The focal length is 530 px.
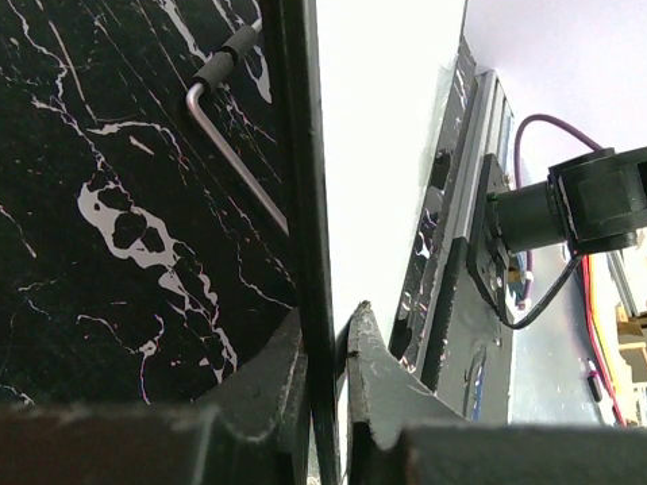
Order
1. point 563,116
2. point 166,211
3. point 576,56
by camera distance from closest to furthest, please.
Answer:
point 166,211, point 576,56, point 563,116

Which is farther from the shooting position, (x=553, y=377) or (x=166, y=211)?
(x=553, y=377)

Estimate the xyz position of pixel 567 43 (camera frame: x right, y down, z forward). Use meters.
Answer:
(0.326, -0.265, 0.698)

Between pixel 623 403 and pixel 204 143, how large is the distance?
36.65 inches

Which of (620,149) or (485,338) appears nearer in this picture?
(485,338)

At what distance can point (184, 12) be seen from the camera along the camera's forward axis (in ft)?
0.800

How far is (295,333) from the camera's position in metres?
0.121

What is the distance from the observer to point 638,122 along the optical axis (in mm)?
749

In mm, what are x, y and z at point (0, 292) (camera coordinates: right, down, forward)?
(-92, 14, 150)

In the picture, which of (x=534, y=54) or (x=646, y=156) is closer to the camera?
(x=646, y=156)

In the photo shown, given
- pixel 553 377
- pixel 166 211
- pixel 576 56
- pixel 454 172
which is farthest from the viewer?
pixel 576 56

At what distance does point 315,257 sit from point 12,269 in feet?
0.360

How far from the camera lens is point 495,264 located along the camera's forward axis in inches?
19.42

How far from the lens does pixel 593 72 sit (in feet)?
2.348

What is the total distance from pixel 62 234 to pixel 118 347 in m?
0.041

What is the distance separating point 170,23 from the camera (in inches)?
9.23

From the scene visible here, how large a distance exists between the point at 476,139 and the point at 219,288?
446 mm

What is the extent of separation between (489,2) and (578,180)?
33.9cm

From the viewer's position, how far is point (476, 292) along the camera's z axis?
1.514 feet

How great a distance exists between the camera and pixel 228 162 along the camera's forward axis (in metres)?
0.243

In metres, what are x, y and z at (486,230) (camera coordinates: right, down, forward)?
(0.157, -0.012, 0.502)

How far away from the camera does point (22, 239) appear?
0.159 metres
